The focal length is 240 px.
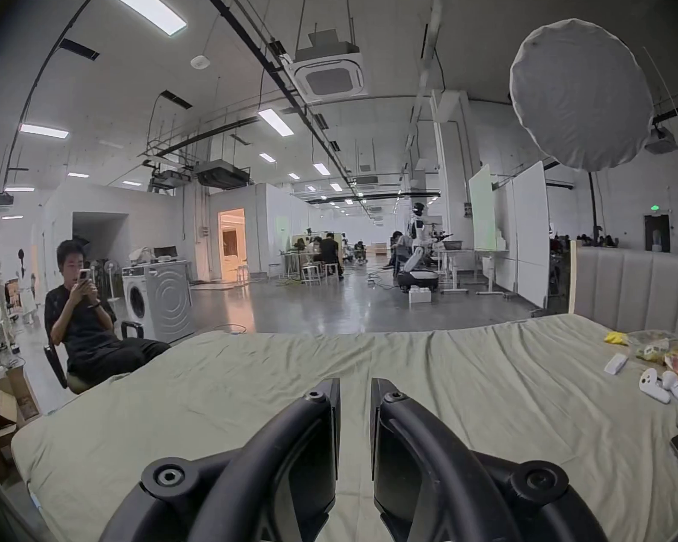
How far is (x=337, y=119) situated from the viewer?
6.364 meters

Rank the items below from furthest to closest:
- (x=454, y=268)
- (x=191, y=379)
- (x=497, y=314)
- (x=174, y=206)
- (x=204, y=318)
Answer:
1. (x=174, y=206)
2. (x=454, y=268)
3. (x=204, y=318)
4. (x=497, y=314)
5. (x=191, y=379)

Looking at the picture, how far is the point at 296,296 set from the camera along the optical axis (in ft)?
15.353

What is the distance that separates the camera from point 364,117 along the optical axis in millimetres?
6191

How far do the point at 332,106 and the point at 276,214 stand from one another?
369.5cm

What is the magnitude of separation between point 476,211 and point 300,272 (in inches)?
175.15

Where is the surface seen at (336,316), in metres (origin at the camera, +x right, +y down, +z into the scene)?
(-0.035, 0.609, 3.221)

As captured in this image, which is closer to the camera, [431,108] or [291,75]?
[291,75]

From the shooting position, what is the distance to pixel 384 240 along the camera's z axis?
7239 mm

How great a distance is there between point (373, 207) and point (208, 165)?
5020mm

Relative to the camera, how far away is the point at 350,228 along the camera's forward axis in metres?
7.482

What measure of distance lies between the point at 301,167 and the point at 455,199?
4999 millimetres

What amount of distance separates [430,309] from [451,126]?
5087mm

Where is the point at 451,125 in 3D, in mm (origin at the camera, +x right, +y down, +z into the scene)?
(2866, -3850, 5189)

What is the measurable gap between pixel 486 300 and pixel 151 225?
326.24 inches

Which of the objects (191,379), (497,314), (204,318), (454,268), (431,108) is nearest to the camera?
(191,379)

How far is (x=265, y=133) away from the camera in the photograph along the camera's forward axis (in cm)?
629.0

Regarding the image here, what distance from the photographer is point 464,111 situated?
16.511 feet

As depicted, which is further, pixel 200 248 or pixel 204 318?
pixel 200 248

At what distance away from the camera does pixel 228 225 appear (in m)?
7.391

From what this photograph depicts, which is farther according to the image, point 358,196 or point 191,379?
point 358,196

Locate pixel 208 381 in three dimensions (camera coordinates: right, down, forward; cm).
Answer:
(-42.3, 34.7, 65.6)

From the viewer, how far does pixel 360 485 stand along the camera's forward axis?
0.967 feet
